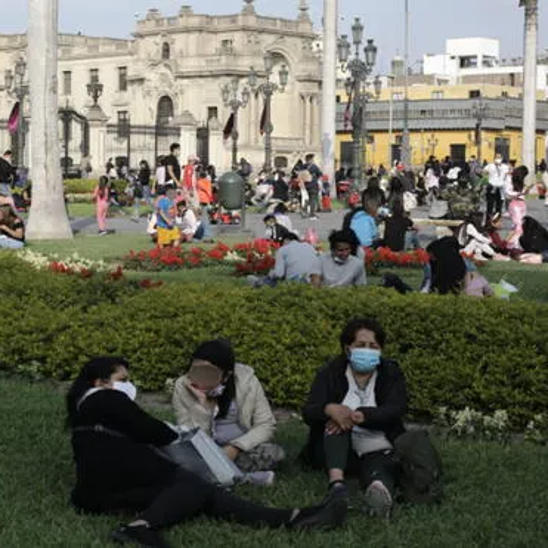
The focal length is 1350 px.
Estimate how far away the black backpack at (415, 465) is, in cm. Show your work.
Edges: (412, 427), (424, 503)
Actual size ~ 37.5 cm
Size in the image = sqrt((424 - 412)**2 + (503 - 427)**2) = 77 px
Distance from the camera = focal length * actual size / size in the image = 1350 * 37.5 / 77 = 657.5 cm
